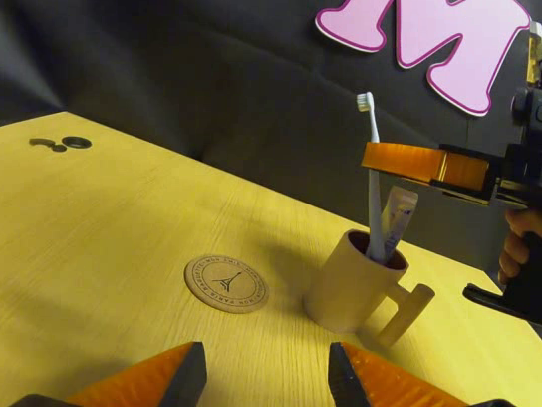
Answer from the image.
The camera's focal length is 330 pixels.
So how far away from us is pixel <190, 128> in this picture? It's roughly 0.55m from the lens.
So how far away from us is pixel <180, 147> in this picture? It's roughly 0.58m from the lens.
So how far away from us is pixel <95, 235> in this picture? It's roughly 0.28m from the lens.
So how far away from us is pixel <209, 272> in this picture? It's roughly 0.30m from the lens.
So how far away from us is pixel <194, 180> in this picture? It's roughly 0.51m from the lens.
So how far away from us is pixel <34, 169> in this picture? It's roughly 0.32m from the lens.
